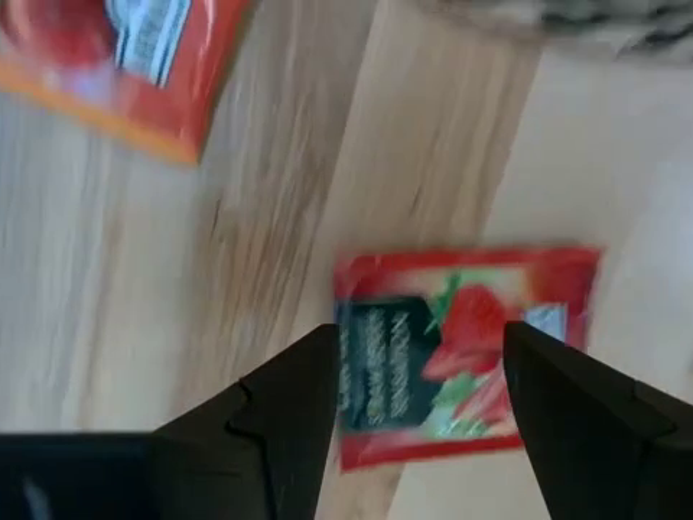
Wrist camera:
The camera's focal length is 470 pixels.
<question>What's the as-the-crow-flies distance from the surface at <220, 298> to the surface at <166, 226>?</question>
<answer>I'd say 2.3 centimeters.</answer>
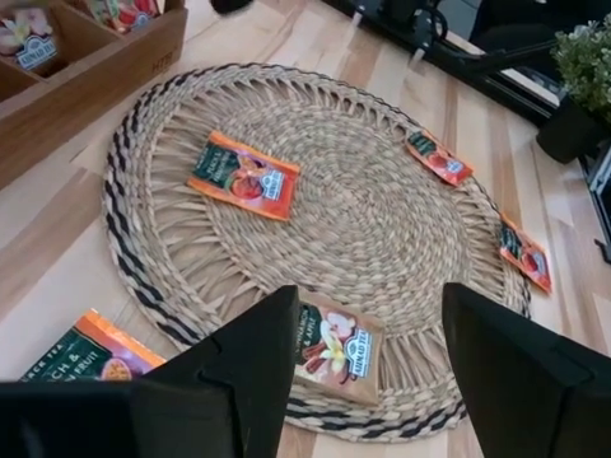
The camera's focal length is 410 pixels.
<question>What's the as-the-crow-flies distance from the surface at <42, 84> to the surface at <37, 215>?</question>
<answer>I'd say 7.9 centimeters.</answer>
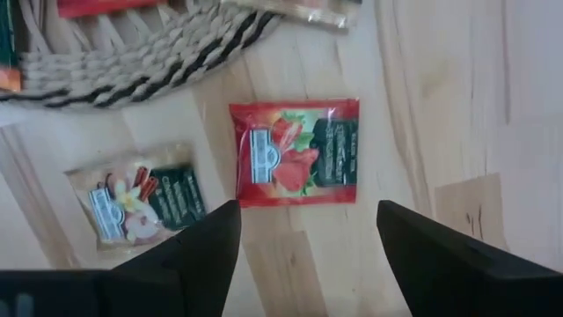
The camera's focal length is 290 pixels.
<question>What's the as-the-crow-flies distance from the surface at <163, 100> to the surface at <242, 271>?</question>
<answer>I'd say 11.4 centimeters.</answer>
